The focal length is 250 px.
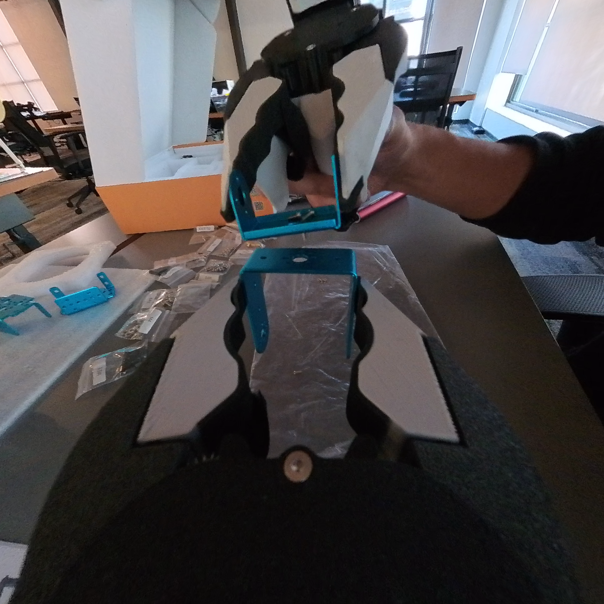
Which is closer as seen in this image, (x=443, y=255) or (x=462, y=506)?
(x=462, y=506)

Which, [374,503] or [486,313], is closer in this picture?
[374,503]

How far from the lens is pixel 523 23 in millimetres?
3244

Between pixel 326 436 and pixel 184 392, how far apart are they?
0.141 metres

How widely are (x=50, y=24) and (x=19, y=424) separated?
26.035 ft

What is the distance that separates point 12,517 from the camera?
0.161 metres

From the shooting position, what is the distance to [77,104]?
185.89 inches

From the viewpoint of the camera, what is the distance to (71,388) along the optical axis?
230 millimetres

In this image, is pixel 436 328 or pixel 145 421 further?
pixel 436 328

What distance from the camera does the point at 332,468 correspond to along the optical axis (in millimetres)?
51

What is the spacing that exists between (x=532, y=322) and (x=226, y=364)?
0.294 m

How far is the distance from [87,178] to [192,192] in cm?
365.6

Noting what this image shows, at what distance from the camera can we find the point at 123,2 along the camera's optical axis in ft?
0.919

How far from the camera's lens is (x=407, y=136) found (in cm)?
21.0

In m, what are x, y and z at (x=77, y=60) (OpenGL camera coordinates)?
(-0.280, 0.302, -0.317)

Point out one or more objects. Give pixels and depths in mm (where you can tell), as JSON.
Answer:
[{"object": "dark table", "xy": [441, 261], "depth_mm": 328}, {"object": "clear plastic bag", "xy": [327, 327]}, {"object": "orange-and-white box", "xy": [163, 202], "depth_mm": 430}, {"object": "blue U-bracket", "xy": [299, 261], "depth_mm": 123}]

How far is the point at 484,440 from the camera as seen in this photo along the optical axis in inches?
2.36

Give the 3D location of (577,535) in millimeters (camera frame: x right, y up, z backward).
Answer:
(147, -125, -135)
